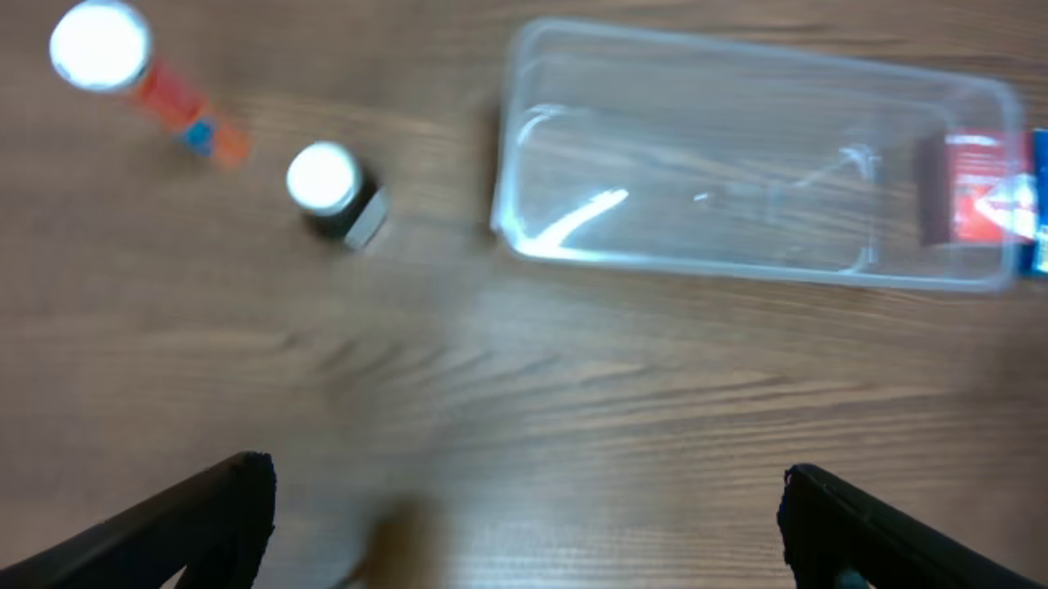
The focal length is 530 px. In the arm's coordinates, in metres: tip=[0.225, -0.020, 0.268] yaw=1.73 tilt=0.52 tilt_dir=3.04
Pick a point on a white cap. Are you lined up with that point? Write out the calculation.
White cap: pixel (100, 38)
Spot straight below the gripper: (467, 361)
Offset right in the picture ≈ -0.160 m
Offset up in the picture ≈ 0.146 m
Picture right, in the arm's axes = (cos(yaw), sin(yaw)) = (cos(1.73), sin(1.73)) = (-0.159, 0.987)
Picture up, in the arm's axes = (-sin(yaw), cos(yaw)) = (-0.987, -0.159)
Move = offset right * picture right + offset up * picture up = -0.160 * (-0.159, 0.987) + 0.146 * (-0.987, -0.159) = (-0.119, -0.181) m
Goal = tip + move = (0.225, -0.020) + (-0.119, -0.181) = (0.106, -0.201) m
Distance to move = sqrt((-0.119)^2 + (-0.181)^2) = 0.217 m
Lined up (within 0.02 m)? 0.217 >= 0.02, so no
